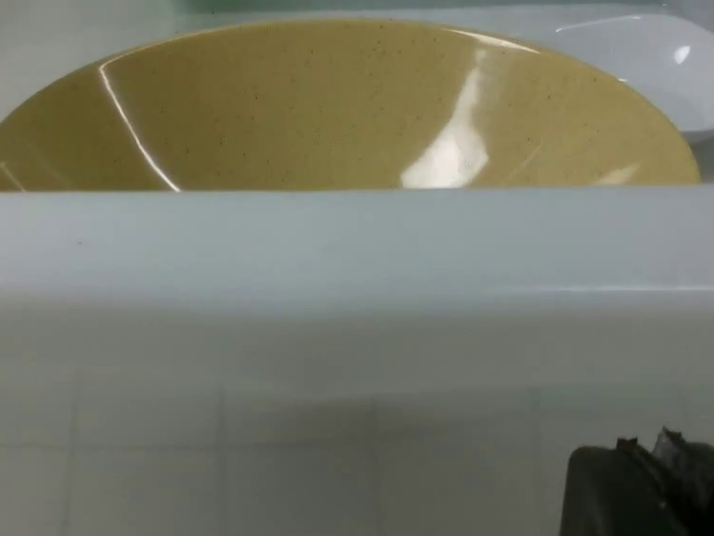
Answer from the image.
I'm trying to figure out if the spot at <340, 94> or the spot at <655, 125> is closer to the camera. Which?
=> Going with the spot at <655, 125>.
Please tell me the depth of the spot at <592, 161> as seen from the camera.
=> Close to 30 cm.
From where this photo was taken, how far away is the spot at <283, 74>?
=> I'd say 36 cm.
Which is farther out, the spot at <53, 531> or the spot at <610, 278>?
=> Probably the spot at <53, 531>.
Is the separation between the spot at <132, 143> and the camera under 60 cm?
=> yes
I'd like to know the distance between the spot at <53, 531> and the spot at <610, 278>.
=> Around 15 cm.
